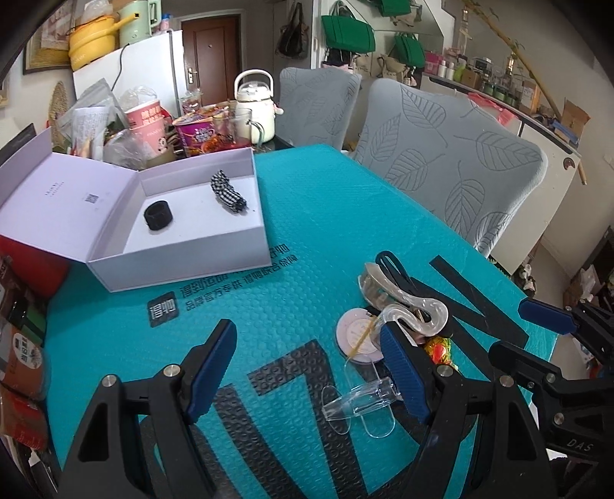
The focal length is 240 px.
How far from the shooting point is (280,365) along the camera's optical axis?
189 mm

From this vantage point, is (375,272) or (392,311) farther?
(375,272)

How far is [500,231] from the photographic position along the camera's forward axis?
341 mm

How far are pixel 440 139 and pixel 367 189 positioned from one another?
237 mm

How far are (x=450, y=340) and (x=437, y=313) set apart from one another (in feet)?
0.197

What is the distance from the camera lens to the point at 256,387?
174mm

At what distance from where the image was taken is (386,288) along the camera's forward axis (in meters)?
0.193

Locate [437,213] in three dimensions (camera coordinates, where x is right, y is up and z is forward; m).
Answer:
(0.276, 0.097, 0.432)

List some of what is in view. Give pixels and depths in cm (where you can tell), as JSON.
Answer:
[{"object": "open white box", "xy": [180, 265], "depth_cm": 23.0}, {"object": "black ring", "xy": [158, 216]}, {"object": "clear plastic clip", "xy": [359, 403]}]

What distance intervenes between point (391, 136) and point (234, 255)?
18.00 inches

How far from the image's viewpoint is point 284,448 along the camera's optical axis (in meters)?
0.140

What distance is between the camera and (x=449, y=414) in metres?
0.049

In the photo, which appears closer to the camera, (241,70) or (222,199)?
(222,199)

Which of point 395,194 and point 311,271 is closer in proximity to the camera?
point 311,271

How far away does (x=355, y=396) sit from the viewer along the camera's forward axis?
0.153 m

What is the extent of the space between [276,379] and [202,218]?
0.245 m

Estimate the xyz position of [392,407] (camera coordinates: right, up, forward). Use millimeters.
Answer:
(74, -125, 162)

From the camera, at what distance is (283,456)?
0.443 ft
